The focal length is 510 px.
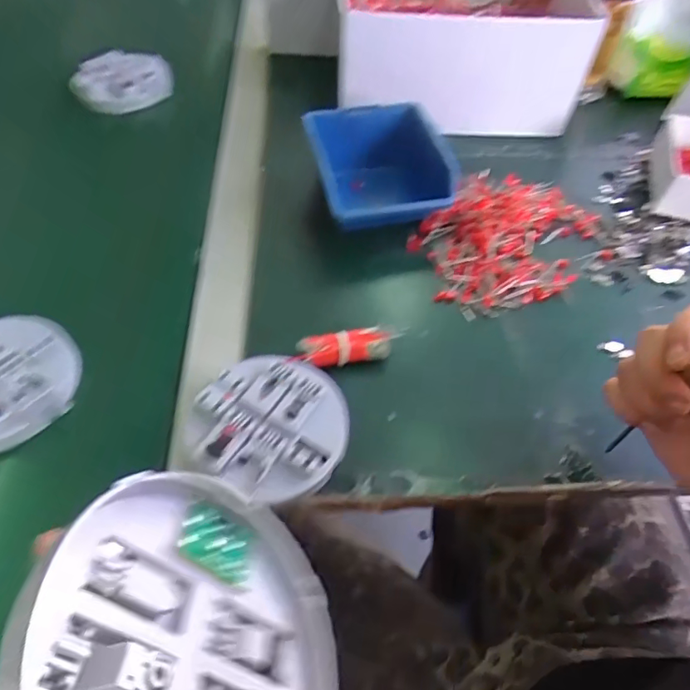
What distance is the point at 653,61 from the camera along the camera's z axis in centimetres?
59.3

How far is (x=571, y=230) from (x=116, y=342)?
871 mm

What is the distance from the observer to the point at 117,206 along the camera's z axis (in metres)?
0.876

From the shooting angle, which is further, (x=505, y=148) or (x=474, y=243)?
(x=505, y=148)

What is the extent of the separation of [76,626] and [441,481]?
0.238 meters

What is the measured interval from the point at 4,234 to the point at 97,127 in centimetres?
30.2

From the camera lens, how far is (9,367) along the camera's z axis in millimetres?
352

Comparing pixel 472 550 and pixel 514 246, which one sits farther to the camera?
pixel 472 550

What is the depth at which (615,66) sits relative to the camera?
56.6 cm

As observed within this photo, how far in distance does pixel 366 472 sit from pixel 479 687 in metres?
0.203

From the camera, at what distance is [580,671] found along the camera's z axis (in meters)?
0.359

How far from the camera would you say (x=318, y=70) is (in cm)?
63.6

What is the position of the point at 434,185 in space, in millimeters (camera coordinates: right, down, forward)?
(89, -158, 506)

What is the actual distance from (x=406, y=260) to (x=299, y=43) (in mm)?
433

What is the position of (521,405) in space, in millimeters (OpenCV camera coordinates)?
(127, 43, 367)

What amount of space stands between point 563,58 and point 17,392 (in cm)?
59.6

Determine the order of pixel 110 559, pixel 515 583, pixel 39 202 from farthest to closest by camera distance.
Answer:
pixel 39 202 > pixel 515 583 > pixel 110 559

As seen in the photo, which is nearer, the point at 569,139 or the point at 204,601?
the point at 204,601

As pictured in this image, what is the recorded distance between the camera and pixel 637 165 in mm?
527

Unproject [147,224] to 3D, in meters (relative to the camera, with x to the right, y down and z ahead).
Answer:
(-0.344, -0.211, 0.887)

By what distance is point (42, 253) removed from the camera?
0.946 m

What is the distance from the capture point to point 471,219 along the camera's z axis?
0.452 m

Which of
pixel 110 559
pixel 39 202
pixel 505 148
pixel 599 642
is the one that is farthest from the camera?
pixel 39 202
